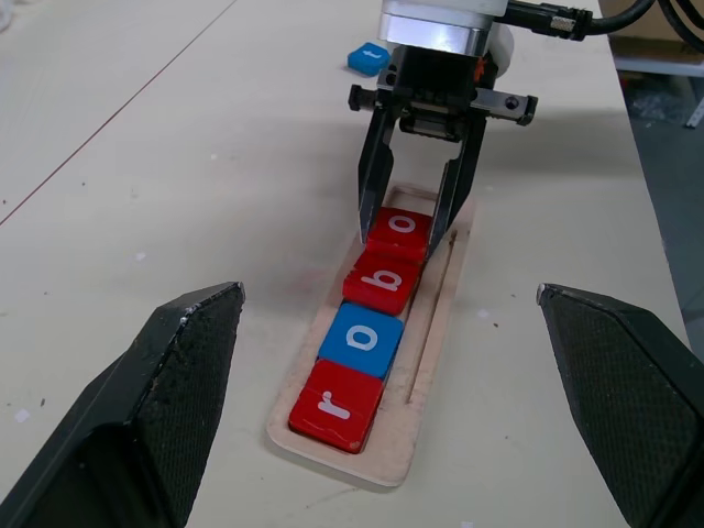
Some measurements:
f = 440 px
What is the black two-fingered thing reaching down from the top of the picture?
A robot gripper

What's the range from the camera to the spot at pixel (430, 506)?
0.156 metres

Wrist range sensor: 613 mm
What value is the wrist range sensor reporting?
613 mm

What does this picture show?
A robot gripper is at one end of a row of red and blue lettered tiles in a wooden tray on a white table, with another gripper's black fingers in the foreground.

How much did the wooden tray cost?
The photo can't show what the tray cost.

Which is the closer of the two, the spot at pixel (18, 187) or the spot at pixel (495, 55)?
the spot at pixel (495, 55)

